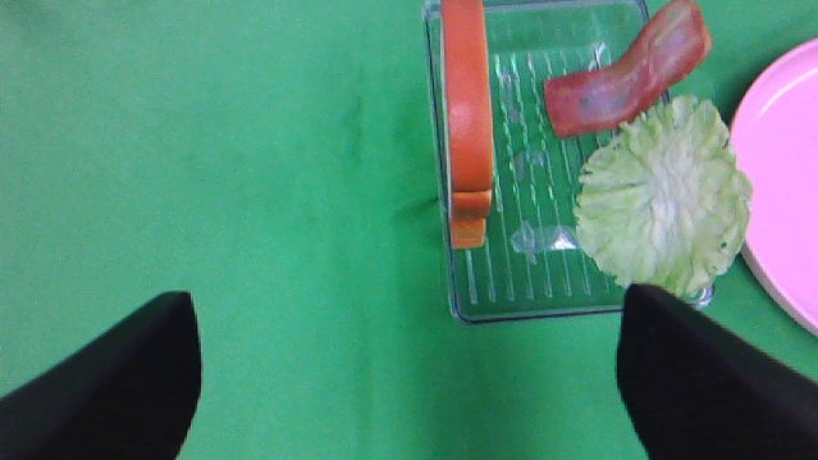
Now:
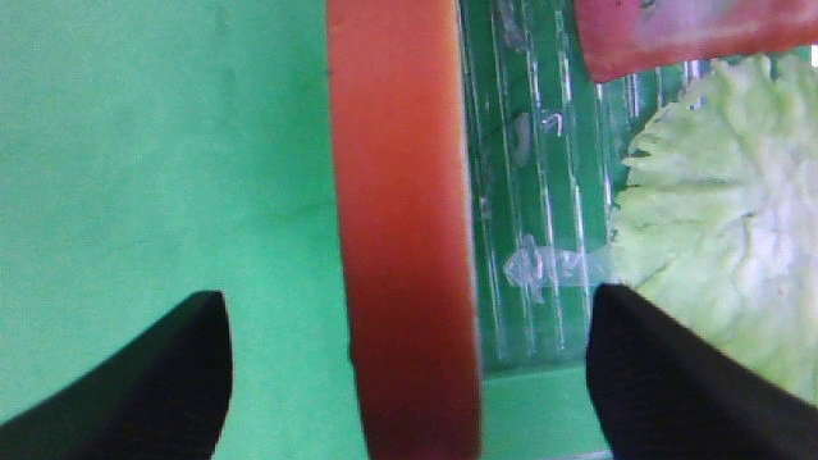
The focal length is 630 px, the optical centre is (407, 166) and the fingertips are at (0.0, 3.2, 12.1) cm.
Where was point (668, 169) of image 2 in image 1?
[604, 181]
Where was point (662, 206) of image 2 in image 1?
[603, 203]
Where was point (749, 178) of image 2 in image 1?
[647, 178]
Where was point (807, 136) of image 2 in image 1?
[665, 140]
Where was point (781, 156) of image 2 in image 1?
[657, 157]
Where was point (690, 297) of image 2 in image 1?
[628, 259]
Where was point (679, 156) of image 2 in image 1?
[609, 173]
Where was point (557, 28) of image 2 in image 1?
[536, 112]
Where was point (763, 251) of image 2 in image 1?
[661, 215]
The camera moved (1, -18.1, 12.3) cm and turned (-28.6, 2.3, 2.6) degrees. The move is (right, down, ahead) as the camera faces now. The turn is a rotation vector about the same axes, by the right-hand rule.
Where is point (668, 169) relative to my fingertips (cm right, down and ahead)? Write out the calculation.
Same point in image 1: (604, 181)
Lens distortion: small
Without the rotation = (604, 181) rotated by (28.6, -2.3, -2.6) degrees = (592, -166)
Parallax in y = -166 − 169 = -335 px
Pixels from centre = -166 − 166 = -332 px
Depth = (focal length × move down − pixels from centre × move ahead) ÷ parallax = (630 × (-18.1) − (-332) × 12.3) ÷ (-335) = (-11403 − (-4083.6)) ÷ (-335) = -7319.4 ÷ (-335) = 21.8 cm
Right of the camera = (x − centre x) × depth ÷ focal length = (668 − 407) × 21.8 ÷ 630 = 9.0 cm
Down from the camera = (y − centre y) × depth ÷ focal length = (169 − 166) × 21.8 ÷ 630 = 0.1 cm
Offset = (right, down, depth) − fingertips = (9.0, 0.1, 21.8) − (0.0, 3.2, 12.1) = (9.0, -3.1, 9.7) cm
Is that point where the fingertips would close? no
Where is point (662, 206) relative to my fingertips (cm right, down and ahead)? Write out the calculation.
Same point in image 1: (603, 203)
Lens distortion: small
Without the rotation = (603, 203) rotated by (28.6, -2.3, -2.6) degrees = (588, -139)
Parallax in y = -139 − 206 = -345 px
Pixels from centre = -139 − 166 = -305 px
Depth = (focal length × move down − pixels from centre × move ahead) ÷ parallax = (630 × (-18.1) − (-305) × 12.3) ÷ (-345) = (-11403 − (-3751.5)) ÷ (-345) = -7651.5 ÷ (-345) = 22.2 cm
Right of the camera = (x − centre x) × depth ÷ focal length = (662 − 407) × 22.2 ÷ 630 = 9.0 cm
Down from the camera = (y − centre y) × depth ÷ focal length = (206 − 166) × 22.2 ÷ 630 = 1.4 cm
Offset = (right, down, depth) − fingertips = (9.0, 1.4, 22.2) − (0.0, 3.2, 12.1) = (9.0, -1.8, 10.1) cm
Is that point where the fingertips would close? no
